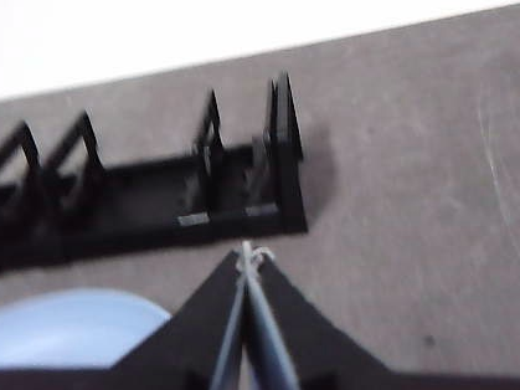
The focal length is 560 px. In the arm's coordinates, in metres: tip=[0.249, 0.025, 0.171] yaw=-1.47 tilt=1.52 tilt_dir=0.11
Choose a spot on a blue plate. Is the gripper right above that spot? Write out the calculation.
Blue plate: pixel (31, 355)
Spot straight below the gripper: below the picture
Offset right in the picture ≈ -0.157 m
Offset up in the picture ≈ 0.144 m
Picture right, in the arm's axes = (cos(yaw), sin(yaw)) = (cos(-1.47), sin(-1.47)) = (0.101, -0.995)
Picture up, in the arm's axes = (-sin(yaw), cos(yaw)) = (0.995, 0.101)
Move = offset right × picture right + offset up × picture up = -0.157 × (0.101, -0.995) + 0.144 × (0.995, 0.101) = (0.127, 0.171) m
Goal = tip + move = (0.249, 0.025) + (0.127, 0.171) = (0.376, 0.196) m
Distance to move = √(0.127² + 0.171²) = 0.213 m
Lined up (within 0.02 m)? 0.213 ≥ 0.02, so no
